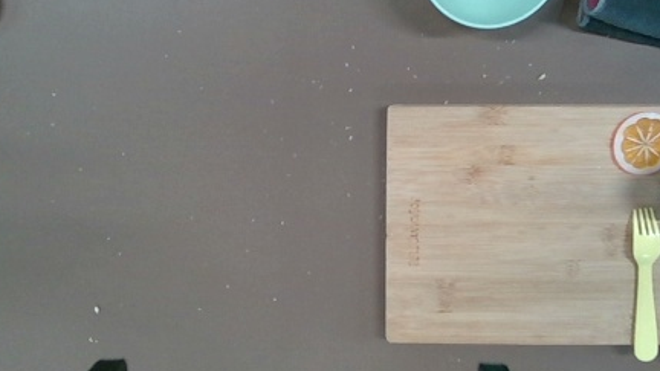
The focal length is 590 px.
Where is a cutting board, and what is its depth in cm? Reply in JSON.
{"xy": [507, 248], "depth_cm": 56.4}
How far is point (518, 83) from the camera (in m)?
0.54
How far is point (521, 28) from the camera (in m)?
0.53
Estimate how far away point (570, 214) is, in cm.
55.3
